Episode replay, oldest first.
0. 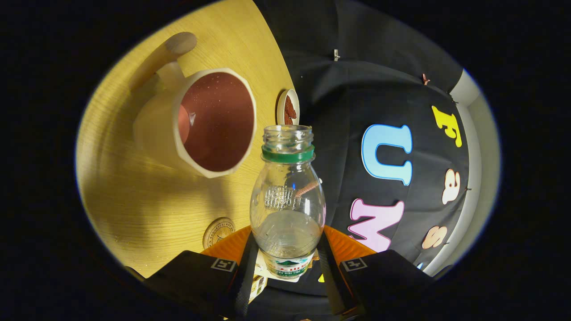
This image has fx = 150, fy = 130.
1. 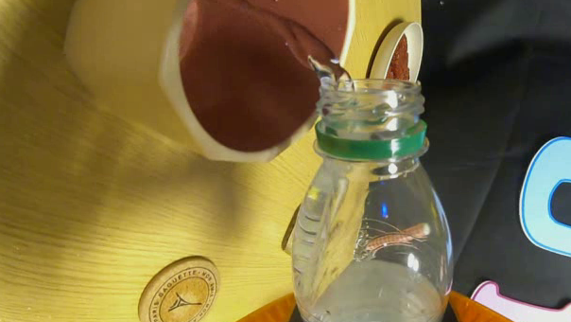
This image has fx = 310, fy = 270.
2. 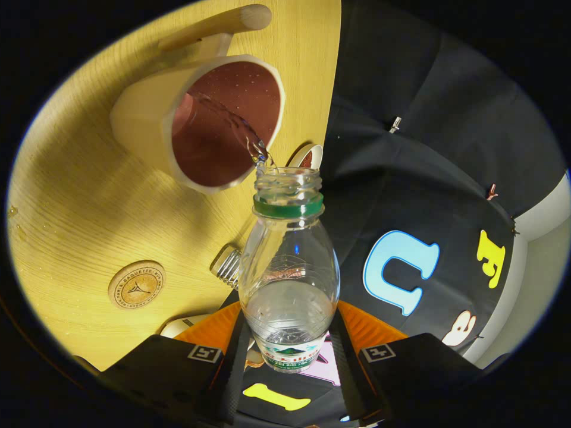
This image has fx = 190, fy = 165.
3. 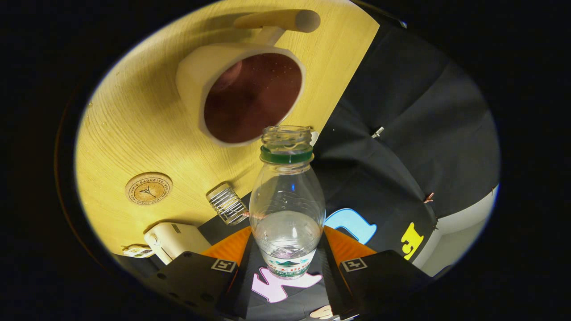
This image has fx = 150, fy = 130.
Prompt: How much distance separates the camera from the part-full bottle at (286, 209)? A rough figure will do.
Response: Looks like 9 centimeters.

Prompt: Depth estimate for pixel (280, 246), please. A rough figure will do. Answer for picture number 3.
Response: That's 10 centimeters.

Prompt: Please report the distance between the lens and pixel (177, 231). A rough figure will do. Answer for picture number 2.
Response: The depth is 23 centimeters.

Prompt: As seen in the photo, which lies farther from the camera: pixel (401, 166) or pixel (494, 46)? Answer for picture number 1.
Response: Probably pixel (494, 46).

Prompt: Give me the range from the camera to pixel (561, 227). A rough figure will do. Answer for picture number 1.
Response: Pixel (561, 227) sits about 43 centimeters away.

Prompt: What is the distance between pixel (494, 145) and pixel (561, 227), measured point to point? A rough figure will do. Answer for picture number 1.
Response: Roughly 26 centimeters in a straight line.

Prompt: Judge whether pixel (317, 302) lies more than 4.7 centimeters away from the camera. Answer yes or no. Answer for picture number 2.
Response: Yes.

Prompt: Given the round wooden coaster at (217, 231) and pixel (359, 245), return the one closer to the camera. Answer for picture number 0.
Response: Pixel (359, 245).

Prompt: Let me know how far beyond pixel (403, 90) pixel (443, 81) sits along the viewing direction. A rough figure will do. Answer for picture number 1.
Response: About 58 centimeters further away.

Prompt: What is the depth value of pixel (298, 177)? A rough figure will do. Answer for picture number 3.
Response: Depth: 9 centimeters.

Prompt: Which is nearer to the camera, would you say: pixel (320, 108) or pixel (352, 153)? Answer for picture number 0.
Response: It's pixel (352, 153).

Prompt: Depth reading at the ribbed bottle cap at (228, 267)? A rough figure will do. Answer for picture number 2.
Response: It's roughly 35 centimeters from the lens.

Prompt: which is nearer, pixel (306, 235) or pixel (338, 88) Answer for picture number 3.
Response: Pixel (306, 235), I think.

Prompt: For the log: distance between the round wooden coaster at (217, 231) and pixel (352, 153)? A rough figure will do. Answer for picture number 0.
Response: My estimate is 60 centimeters.

